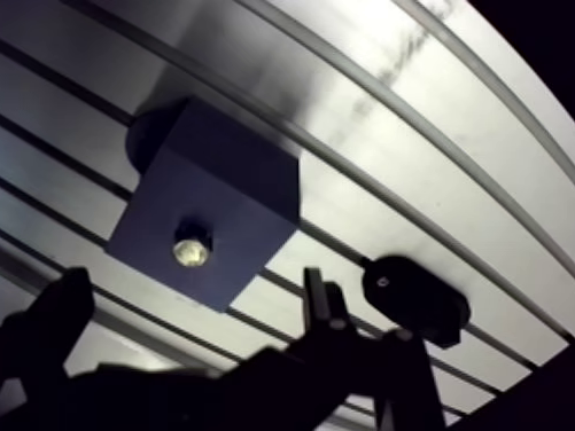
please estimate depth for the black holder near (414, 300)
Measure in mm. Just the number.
305
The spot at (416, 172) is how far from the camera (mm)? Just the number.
267
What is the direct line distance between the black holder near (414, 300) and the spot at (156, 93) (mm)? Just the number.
223
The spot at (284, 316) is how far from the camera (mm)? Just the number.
341
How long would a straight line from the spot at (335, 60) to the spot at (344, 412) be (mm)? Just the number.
348
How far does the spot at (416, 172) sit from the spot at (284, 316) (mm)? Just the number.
154
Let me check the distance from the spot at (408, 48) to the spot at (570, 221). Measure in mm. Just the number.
187
